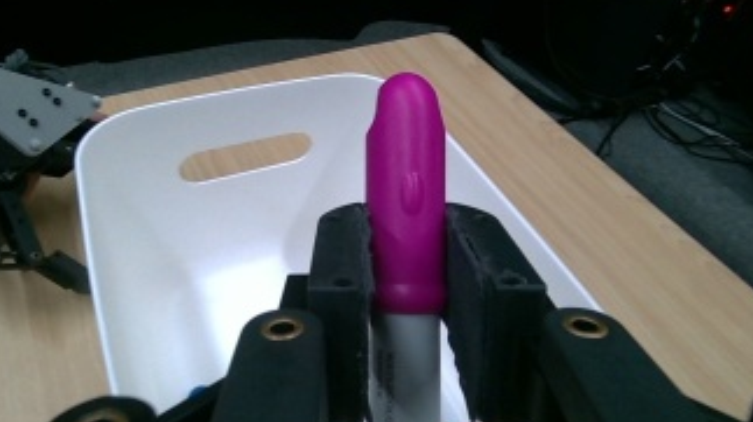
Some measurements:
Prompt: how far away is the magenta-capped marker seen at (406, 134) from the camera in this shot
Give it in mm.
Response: 106 mm

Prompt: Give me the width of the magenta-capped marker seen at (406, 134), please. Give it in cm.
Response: 1.6 cm

